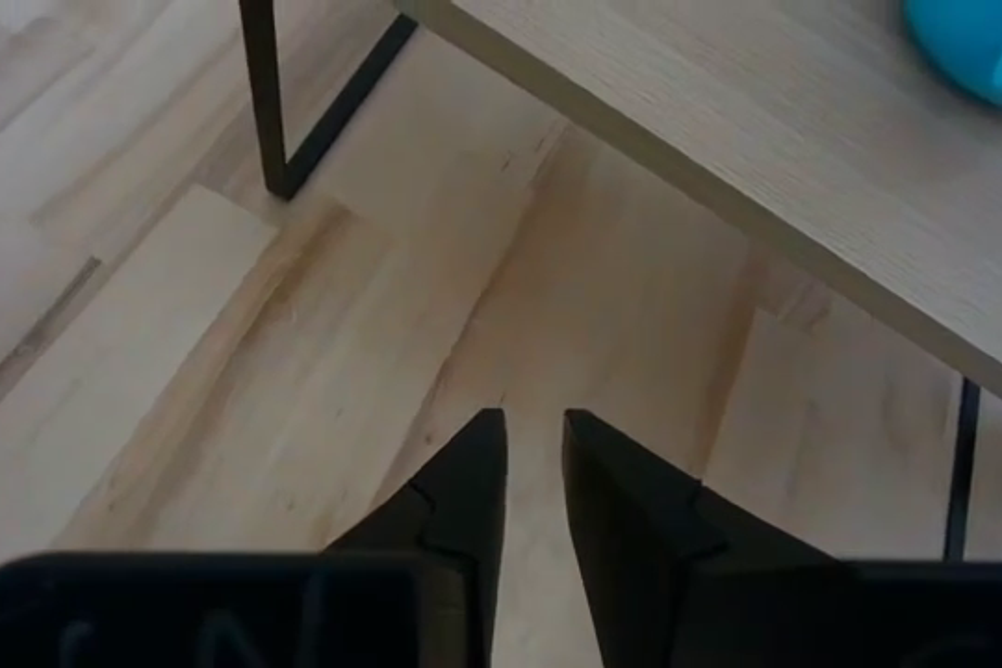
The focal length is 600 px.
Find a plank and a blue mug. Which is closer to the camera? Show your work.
Plank: pixel (38, 455), depth ≈ 22.3 cm
Blue mug: pixel (997, 43), depth ≈ 17.1 cm
Depths: 17.1 < 22.3
Closer: blue mug
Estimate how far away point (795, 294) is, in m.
0.36
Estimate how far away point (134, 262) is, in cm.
25.1
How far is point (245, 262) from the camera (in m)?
0.27
